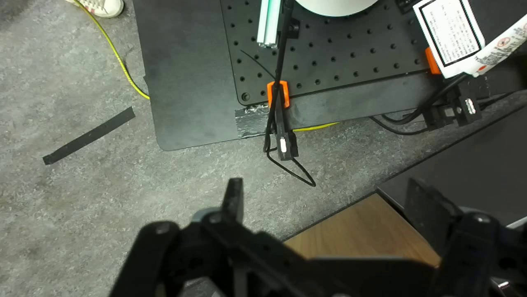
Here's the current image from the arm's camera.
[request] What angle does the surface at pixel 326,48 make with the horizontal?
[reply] 1°
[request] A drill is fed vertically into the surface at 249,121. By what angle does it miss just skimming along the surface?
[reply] 88°
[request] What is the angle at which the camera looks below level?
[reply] 80°
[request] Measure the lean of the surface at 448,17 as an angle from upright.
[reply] 43°
